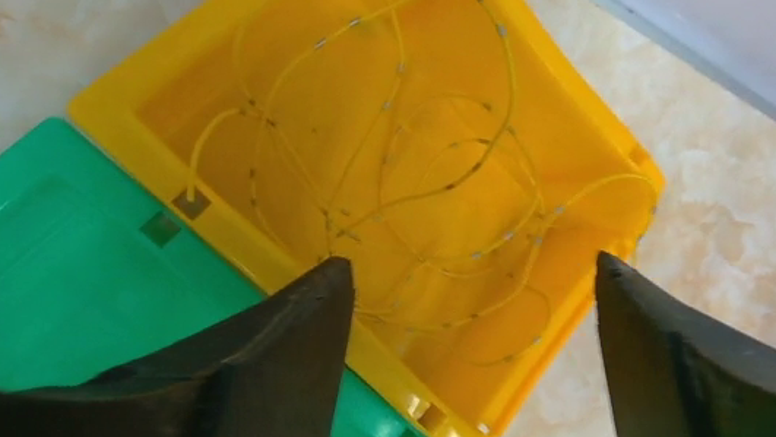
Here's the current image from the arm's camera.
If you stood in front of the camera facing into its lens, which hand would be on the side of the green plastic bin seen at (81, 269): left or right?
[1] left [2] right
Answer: [2]
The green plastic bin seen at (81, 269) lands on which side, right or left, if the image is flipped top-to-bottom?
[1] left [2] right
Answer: [1]
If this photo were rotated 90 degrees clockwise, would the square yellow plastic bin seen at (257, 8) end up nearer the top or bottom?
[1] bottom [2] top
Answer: [2]
